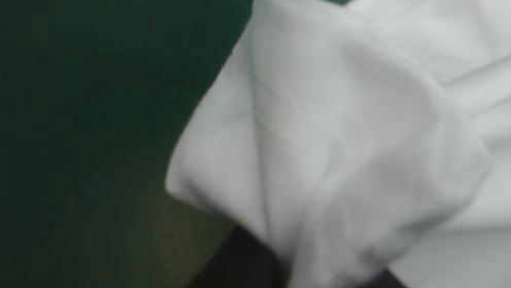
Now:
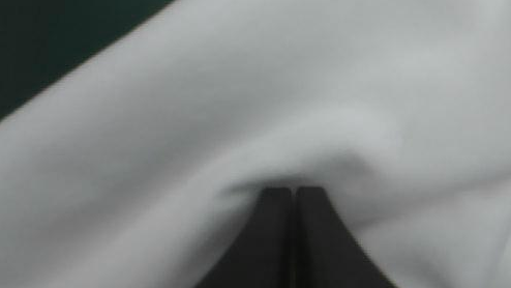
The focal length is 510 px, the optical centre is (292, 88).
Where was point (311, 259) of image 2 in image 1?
on the gripper
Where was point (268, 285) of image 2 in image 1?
on the gripper
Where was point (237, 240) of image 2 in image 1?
on the gripper
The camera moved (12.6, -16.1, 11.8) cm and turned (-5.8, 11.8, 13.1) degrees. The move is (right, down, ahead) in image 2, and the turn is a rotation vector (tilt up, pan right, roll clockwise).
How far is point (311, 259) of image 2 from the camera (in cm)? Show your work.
In image 1: it moves with the camera, so can't triangulate
Depth ≈ 8.6 cm
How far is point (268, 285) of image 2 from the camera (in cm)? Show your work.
In image 1: it moves with the camera, so can't triangulate
Depth ≈ 7.7 cm
